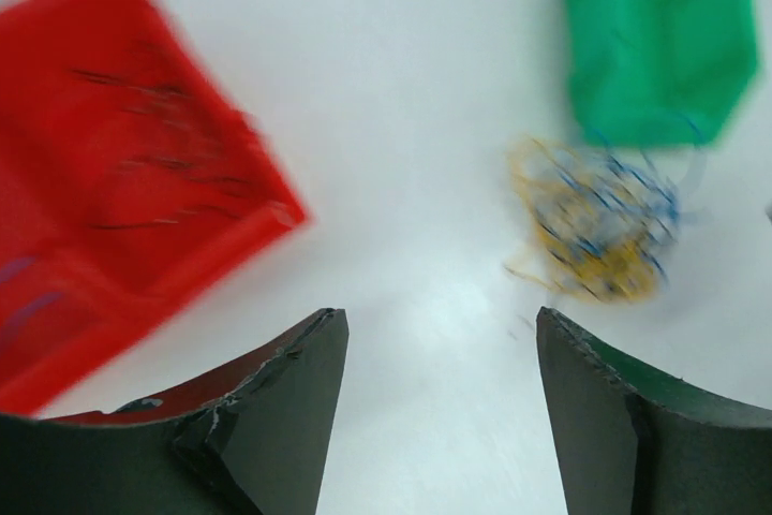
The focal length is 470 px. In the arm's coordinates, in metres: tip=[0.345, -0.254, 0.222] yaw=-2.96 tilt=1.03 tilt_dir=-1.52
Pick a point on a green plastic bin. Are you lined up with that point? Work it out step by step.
Green plastic bin: at (664, 53)
Going straight down, the gripper lands at: (386, 322)
Error right in the picture ~ 0.245 m
Error up in the picture ~ 0.244 m
Picture right, in the arm's axes = (cos(yaw), sin(yaw)) = (cos(-2.96), sin(-2.96)) = (-0.984, -0.181)
Picture up, in the arm's axes = (-sin(yaw), cos(yaw)) = (0.181, -0.984)
Move = error right * picture right + error up * picture up = 0.245 * (-0.984, -0.181) + 0.244 * (0.181, -0.984) = (-0.197, -0.284) m
Target = tip + move = (0.345, -0.254) + (-0.197, -0.284) = (0.148, -0.538) m
Length of the move = sqrt((-0.197)**2 + (-0.284)**2) = 0.346 m
Lined up (within 0.02 m)? 0.346 >= 0.02, so no
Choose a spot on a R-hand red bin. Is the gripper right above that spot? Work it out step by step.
R-hand red bin: at (139, 195)
Going straight down, the gripper lands at: (386, 322)
Error right in the picture ~ -0.170 m
Error up in the picture ~ 0.084 m
Picture right, in the arm's axes = (cos(yaw), sin(yaw)) = (cos(-2.96), sin(-2.96)) = (-0.984, -0.181)
Picture up, in the arm's axes = (-sin(yaw), cos(yaw)) = (0.181, -0.984)
Move = error right * picture right + error up * picture up = -0.170 * (-0.984, -0.181) + 0.084 * (0.181, -0.984) = (0.182, -0.052) m
Target = tip + move = (0.345, -0.254) + (0.182, -0.052) = (0.527, -0.306) m
Length of the move = sqrt(0.182**2 + (-0.052)**2) = 0.189 m
Lined up (within 0.02 m)? 0.189 >= 0.02, so no
